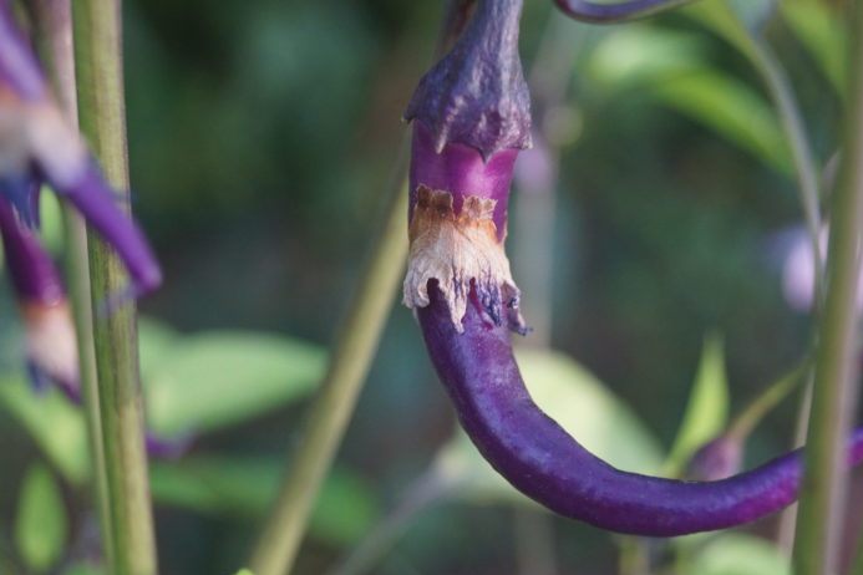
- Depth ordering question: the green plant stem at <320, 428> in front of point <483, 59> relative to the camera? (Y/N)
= N
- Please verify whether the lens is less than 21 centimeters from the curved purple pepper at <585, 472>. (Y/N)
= Y
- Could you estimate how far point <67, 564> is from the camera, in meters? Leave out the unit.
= 0.215
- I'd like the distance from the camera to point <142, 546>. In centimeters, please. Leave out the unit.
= 16.0
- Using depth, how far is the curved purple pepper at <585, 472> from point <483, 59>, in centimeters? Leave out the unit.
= 3.8
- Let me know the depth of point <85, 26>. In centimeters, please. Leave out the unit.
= 14.4
